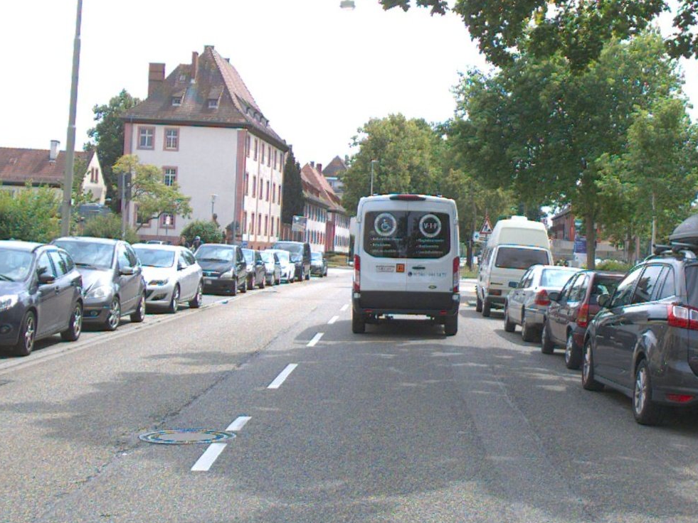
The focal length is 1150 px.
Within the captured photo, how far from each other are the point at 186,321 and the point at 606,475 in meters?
16.9

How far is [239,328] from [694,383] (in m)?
13.4

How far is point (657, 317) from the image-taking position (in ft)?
36.9

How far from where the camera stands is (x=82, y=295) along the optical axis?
1859 centimetres

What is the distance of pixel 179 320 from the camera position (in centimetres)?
2466

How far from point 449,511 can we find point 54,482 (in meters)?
2.69

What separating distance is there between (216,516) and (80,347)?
1185cm

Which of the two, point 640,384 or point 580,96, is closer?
point 640,384

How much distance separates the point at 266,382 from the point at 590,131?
31.4m

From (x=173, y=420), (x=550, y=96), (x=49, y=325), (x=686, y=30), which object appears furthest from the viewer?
(x=550, y=96)

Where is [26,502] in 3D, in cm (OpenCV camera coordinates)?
(-193, 138, 704)

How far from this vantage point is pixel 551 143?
41.5 metres

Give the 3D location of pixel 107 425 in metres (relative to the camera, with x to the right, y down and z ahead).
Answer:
(-2.06, 1.34, 10.00)

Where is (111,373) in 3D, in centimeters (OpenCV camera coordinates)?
(-291, 131, 1430)

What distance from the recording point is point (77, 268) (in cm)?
1916

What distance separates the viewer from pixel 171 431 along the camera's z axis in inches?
382

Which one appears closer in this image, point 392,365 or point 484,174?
point 392,365

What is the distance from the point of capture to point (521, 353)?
18141 mm

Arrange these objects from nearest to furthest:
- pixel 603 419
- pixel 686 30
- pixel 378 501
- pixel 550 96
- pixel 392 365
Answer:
pixel 378 501 < pixel 603 419 < pixel 392 365 < pixel 686 30 < pixel 550 96

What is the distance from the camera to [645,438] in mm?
10126

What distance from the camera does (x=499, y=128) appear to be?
42.4 metres

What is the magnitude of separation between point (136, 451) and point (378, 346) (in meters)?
10.2

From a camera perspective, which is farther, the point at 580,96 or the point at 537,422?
the point at 580,96
